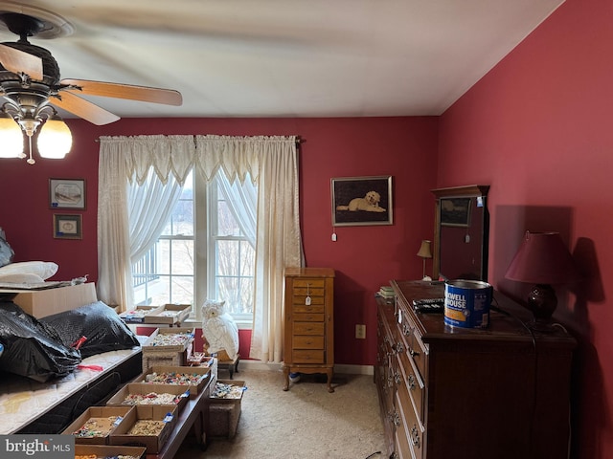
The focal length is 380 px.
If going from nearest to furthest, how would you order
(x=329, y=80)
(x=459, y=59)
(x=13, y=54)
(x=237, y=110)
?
(x=13, y=54), (x=459, y=59), (x=329, y=80), (x=237, y=110)

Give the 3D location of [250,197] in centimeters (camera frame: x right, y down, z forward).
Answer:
(-56, -32, 372)

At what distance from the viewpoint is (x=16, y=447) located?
177cm

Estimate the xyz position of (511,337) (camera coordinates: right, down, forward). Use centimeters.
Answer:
(71, 37, 130)

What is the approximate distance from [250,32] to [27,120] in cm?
108

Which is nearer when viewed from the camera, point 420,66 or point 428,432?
point 428,432

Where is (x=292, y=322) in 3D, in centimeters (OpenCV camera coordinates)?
(-12, 82, 329)

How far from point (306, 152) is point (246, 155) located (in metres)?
0.58

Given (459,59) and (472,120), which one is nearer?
(459,59)

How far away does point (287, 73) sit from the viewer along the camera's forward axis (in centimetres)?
239

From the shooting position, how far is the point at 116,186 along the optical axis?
372cm

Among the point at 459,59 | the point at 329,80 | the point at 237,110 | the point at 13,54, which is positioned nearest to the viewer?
the point at 13,54

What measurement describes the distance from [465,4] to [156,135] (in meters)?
3.03

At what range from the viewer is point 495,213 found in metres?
2.17

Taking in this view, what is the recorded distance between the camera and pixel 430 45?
1.96 meters

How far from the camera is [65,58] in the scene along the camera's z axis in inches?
86.4

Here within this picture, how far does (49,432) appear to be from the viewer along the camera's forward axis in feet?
6.73

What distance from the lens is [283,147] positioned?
11.8ft

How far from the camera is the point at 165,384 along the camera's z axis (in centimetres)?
239

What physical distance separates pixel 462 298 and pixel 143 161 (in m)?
3.32

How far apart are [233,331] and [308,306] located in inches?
31.6

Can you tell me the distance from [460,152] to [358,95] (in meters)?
0.89
